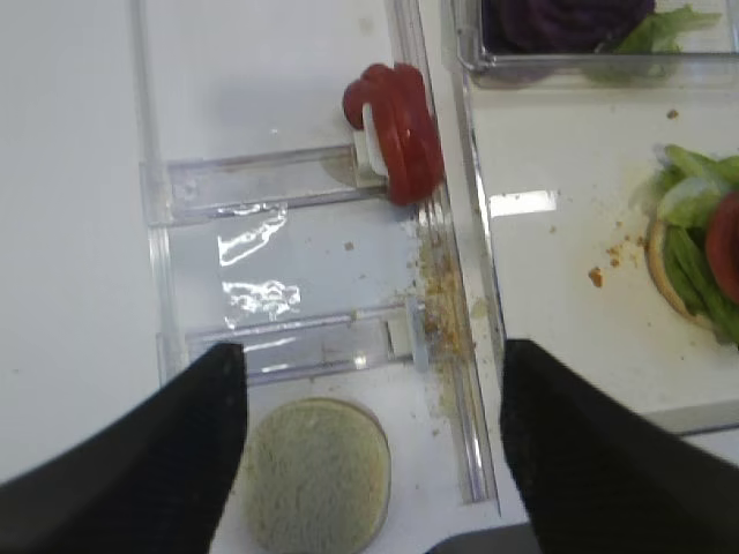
Q: How far do the fingertips need to slide left or right to match up with the pale round slice?
A: left by 3.1 cm
Q: Approach-axis distance from fingertips to the pale round slice, please.
A: 14.9 cm
